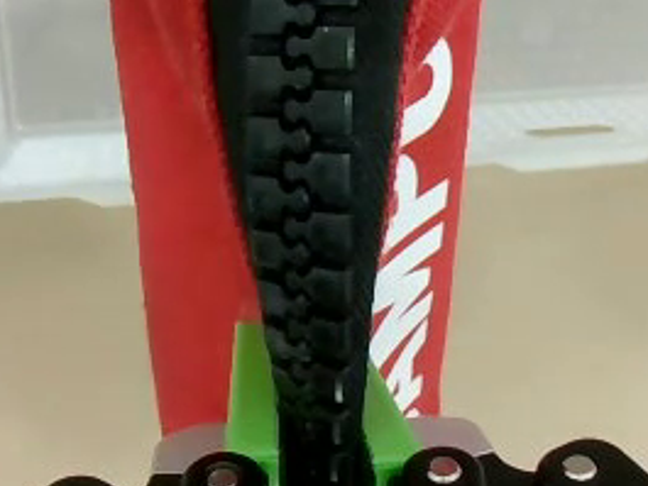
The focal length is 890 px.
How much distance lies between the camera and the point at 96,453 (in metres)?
0.566

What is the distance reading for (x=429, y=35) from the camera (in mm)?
113

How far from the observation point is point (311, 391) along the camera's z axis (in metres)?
0.118

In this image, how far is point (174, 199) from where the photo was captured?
0.502 ft

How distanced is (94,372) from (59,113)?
0.167 metres

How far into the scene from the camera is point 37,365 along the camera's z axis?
535mm

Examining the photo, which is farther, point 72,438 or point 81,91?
point 72,438

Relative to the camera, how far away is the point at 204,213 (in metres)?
0.151

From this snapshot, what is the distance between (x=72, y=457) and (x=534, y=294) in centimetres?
32.0

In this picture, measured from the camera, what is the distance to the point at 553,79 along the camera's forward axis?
506 mm

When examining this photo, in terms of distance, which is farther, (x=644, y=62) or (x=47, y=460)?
(x=47, y=460)

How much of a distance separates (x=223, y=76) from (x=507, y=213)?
0.451 m

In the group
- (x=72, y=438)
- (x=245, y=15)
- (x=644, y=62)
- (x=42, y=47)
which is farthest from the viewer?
(x=72, y=438)

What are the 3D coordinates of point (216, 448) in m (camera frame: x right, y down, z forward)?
(-0.014, 0.028, 0.118)

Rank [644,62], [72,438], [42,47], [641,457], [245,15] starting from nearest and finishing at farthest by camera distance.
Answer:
1. [245,15]
2. [42,47]
3. [644,62]
4. [72,438]
5. [641,457]

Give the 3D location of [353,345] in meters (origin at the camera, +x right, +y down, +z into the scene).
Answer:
(0.004, 0.013, 0.115)

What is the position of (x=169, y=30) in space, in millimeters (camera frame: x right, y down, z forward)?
(-20, -27, 109)

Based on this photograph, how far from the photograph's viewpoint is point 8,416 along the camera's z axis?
0.547 meters

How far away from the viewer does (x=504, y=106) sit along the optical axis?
1.639ft

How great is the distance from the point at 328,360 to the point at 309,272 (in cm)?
1.3

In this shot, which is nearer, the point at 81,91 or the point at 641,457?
the point at 81,91
